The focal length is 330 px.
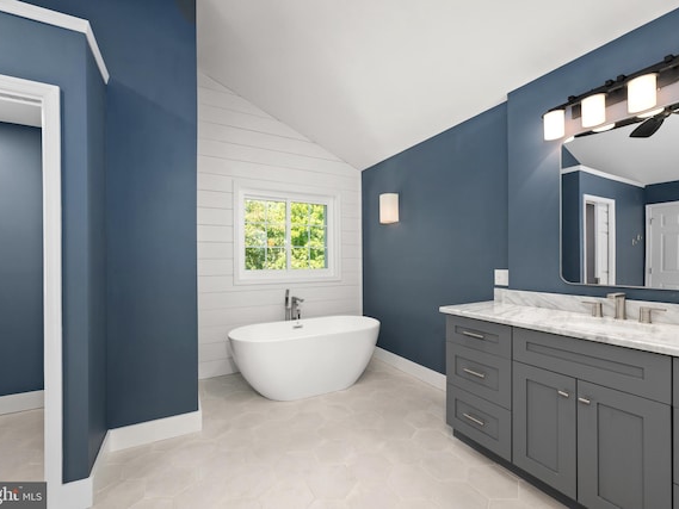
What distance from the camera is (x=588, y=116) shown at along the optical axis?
72.4 inches

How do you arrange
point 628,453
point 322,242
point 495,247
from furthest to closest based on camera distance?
point 322,242, point 495,247, point 628,453

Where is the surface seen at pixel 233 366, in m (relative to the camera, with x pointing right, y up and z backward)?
(-1.13, -1.19, -3.55)

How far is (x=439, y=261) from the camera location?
306 cm

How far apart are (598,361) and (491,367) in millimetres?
576

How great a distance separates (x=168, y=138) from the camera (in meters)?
2.29

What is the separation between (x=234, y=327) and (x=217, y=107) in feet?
7.65

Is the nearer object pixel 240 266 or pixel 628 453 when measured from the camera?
pixel 628 453

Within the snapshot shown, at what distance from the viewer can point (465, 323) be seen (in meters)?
2.06

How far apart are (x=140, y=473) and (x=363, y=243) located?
310cm

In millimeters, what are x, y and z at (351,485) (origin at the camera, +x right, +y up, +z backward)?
(65, -1228, -1753)

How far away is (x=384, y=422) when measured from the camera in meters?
2.42

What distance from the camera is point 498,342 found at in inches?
72.7

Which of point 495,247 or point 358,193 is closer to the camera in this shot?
point 495,247

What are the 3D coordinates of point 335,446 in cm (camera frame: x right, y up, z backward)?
(-2, -123, -212)

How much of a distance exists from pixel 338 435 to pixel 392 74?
272 centimetres

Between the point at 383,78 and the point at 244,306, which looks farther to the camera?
the point at 244,306

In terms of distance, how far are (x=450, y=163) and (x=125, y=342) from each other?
112 inches

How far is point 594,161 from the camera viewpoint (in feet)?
6.24

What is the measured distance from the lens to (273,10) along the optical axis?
238 centimetres

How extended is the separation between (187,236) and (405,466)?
6.62 feet

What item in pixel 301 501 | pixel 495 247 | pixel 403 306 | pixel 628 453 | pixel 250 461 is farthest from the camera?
pixel 403 306

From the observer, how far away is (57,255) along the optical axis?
157 cm
